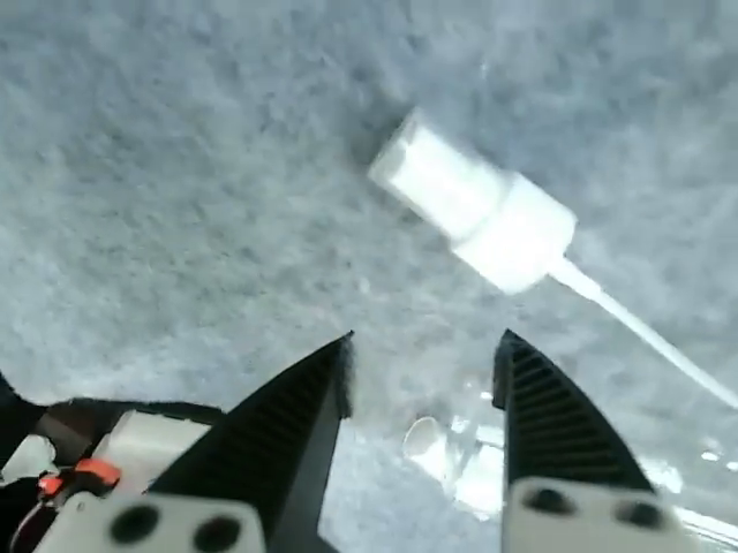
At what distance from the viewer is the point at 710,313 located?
12.9cm

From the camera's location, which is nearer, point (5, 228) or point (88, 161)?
point (88, 161)

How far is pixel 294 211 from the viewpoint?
0.452 ft

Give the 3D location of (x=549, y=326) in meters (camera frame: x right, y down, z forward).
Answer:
(0.050, 0.014, 0.145)

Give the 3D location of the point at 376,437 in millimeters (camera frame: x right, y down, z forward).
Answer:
(3, 66, 214)

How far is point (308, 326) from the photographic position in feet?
0.563

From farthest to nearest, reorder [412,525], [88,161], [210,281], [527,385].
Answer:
[412,525]
[210,281]
[88,161]
[527,385]

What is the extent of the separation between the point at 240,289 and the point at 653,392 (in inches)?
5.08

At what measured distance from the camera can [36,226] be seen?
168 mm

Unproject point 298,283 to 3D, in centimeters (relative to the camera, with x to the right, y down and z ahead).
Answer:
(-2.1, 0.2, 15.7)

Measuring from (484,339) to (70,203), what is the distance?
0.131 meters

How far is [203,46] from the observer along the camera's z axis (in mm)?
111

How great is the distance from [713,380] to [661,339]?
0.023m

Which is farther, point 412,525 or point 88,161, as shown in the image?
point 412,525

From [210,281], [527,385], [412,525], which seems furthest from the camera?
[412,525]

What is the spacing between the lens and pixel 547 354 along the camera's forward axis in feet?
0.504

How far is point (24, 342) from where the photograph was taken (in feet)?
0.744

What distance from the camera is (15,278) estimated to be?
7.62 inches

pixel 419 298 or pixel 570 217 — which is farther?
pixel 419 298

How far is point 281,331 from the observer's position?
17.7cm

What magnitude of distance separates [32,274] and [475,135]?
16.6 cm

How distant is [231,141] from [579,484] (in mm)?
103

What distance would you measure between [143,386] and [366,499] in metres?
0.121
